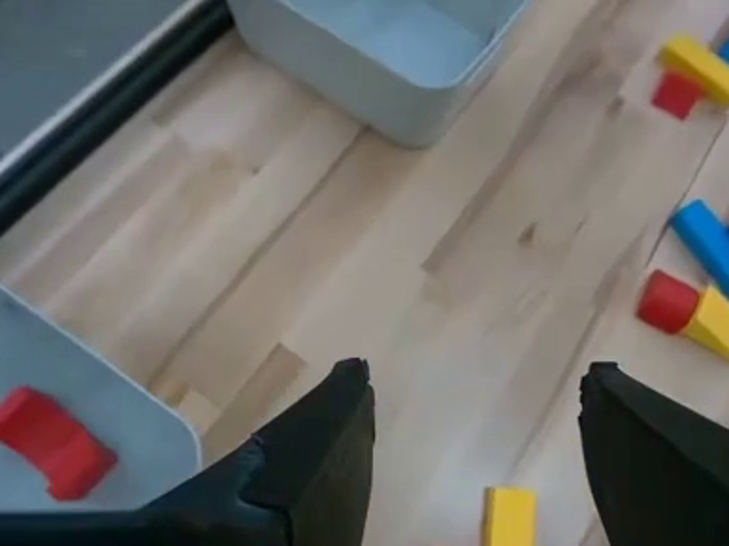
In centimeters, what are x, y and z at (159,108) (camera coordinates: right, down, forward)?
(-14.5, -11.8, 45.2)

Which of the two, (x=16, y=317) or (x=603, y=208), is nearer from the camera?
(x=16, y=317)

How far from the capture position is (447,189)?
0.437 meters

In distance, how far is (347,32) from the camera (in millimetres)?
483

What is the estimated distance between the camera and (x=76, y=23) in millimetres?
1535

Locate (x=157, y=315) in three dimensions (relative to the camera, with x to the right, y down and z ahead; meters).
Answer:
(-0.128, 0.027, 0.395)

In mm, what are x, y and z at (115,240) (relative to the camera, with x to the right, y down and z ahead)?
(-160, -21, 412)

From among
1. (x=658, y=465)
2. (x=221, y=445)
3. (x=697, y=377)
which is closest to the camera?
(x=658, y=465)

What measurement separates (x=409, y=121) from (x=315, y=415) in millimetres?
354

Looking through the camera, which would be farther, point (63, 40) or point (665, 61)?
point (63, 40)

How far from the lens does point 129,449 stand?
361mm

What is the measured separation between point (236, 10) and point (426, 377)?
284 millimetres

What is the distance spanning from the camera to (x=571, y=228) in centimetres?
42.9

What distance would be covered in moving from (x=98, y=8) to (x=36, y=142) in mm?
1339

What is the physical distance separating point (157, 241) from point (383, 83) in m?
0.180

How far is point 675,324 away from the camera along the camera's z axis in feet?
1.290

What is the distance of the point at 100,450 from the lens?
1.148 ft

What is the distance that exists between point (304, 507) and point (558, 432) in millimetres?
345

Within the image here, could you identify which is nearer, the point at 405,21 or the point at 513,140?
the point at 513,140

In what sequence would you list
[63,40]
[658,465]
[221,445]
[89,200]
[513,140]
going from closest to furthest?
[658,465] → [221,445] → [89,200] → [513,140] → [63,40]

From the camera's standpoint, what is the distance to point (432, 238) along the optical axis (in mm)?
422

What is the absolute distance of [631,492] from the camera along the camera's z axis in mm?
80

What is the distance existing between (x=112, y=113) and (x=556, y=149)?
0.318 meters
